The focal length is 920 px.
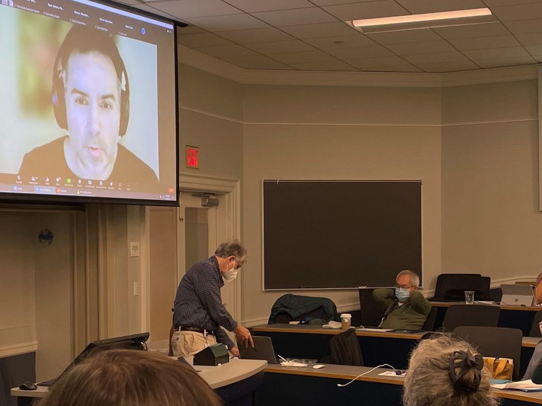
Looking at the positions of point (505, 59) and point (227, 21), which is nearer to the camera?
point (227, 21)

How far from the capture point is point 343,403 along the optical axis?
600 cm

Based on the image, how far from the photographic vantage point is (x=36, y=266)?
7659 mm

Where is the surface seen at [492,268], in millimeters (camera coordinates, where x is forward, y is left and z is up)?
(10505, -2536, -758)

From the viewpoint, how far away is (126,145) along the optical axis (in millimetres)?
7284

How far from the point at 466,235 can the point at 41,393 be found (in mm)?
6584

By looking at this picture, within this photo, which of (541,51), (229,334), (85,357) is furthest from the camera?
(541,51)

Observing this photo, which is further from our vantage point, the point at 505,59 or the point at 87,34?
the point at 505,59

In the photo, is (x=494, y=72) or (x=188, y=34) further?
(x=494, y=72)

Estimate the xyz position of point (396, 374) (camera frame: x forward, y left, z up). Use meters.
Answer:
(5.69, -0.78, -1.07)

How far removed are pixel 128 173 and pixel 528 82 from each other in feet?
17.1

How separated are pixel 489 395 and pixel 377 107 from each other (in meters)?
8.46

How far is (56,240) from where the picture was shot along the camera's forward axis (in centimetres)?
765

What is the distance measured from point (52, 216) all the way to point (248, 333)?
6.80 feet

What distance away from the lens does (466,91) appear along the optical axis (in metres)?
10.7

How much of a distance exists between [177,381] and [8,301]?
21.6 feet

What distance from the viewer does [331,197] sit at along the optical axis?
34.0 ft

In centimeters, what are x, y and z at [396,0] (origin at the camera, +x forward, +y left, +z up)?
(728, -98, 157)

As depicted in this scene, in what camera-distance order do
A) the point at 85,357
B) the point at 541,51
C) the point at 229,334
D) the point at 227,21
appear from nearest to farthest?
the point at 85,357
the point at 229,334
the point at 227,21
the point at 541,51

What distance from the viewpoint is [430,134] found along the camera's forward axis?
10842 millimetres

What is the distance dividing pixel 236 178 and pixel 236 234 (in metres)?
0.60

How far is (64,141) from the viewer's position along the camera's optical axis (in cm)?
672

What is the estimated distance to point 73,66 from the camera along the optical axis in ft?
22.3
